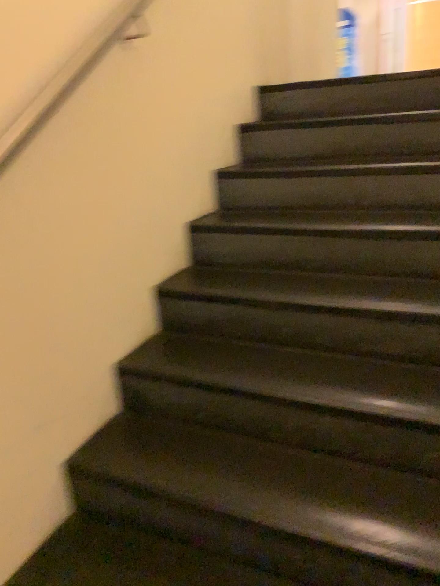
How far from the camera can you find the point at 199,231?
1.90 meters

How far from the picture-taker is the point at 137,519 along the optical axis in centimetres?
133

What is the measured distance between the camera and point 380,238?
1627mm

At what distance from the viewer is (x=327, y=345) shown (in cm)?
151

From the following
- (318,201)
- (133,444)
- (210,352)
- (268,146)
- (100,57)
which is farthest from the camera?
(268,146)

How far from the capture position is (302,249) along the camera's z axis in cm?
174

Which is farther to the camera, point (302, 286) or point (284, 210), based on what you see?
point (284, 210)

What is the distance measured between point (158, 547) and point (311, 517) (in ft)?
1.40

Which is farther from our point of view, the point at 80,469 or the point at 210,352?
the point at 210,352

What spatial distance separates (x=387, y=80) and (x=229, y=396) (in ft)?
5.40

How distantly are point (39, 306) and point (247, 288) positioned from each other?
72 cm

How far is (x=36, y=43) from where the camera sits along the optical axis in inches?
44.6

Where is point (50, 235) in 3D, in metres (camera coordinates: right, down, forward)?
(-0.42, -0.13, 1.22)

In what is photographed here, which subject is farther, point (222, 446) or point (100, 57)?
point (222, 446)

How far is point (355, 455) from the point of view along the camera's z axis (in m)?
1.27

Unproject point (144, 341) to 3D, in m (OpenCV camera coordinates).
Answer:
(-0.25, 0.19, 1.66)

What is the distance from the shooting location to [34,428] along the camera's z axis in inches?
48.3

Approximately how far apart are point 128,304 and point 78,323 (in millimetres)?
239

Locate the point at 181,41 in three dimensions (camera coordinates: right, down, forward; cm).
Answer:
(-13, -87, 172)

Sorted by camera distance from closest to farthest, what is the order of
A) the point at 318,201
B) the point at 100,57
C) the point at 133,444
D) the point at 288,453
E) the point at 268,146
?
the point at 100,57, the point at 288,453, the point at 133,444, the point at 318,201, the point at 268,146

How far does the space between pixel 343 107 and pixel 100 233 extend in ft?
4.74

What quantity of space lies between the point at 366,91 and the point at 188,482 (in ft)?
6.12

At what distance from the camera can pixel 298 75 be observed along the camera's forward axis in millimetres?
2551
